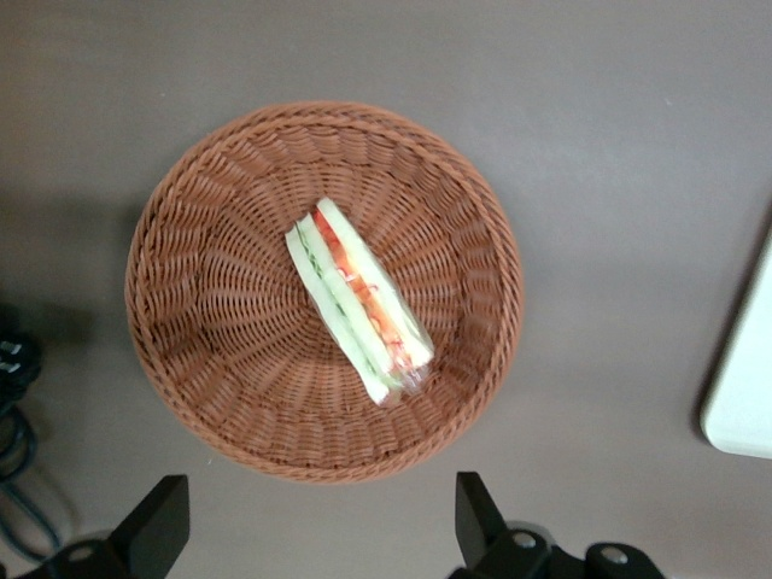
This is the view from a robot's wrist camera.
Hey, how wide's the basket at (217, 398)? -> Approximately 28.9 cm.
The basket at (217, 398) — depth? -> Approximately 38.7 cm.
